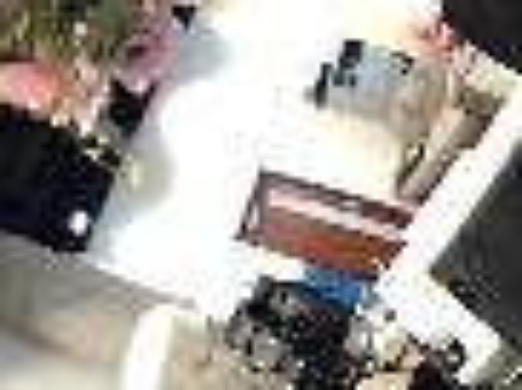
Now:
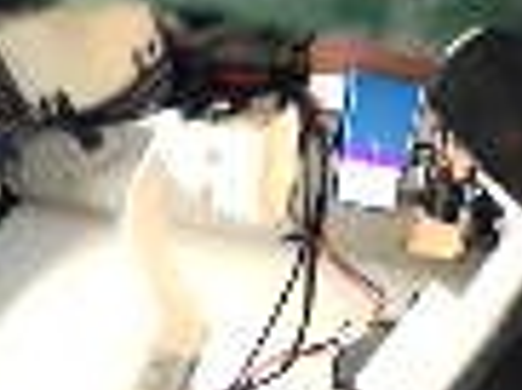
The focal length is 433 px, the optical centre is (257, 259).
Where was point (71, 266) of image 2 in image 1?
[12, 386]
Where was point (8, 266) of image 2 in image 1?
out of view
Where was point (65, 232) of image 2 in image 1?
[12, 350]
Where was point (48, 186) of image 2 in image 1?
[6, 302]
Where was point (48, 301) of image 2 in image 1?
out of view
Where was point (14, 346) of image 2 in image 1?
out of view
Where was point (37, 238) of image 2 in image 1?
out of view
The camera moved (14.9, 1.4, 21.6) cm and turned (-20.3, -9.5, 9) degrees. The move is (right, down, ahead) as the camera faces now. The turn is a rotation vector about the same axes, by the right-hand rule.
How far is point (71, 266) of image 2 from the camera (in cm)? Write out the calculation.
Same point in image 1: (12, 386)
Lens distortion: too large to triangulate
Depth ≈ 267.6 cm
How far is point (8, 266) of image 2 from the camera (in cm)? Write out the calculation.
Same point in image 1: out of view, so can't triangulate
Depth ≈ 269.8 cm
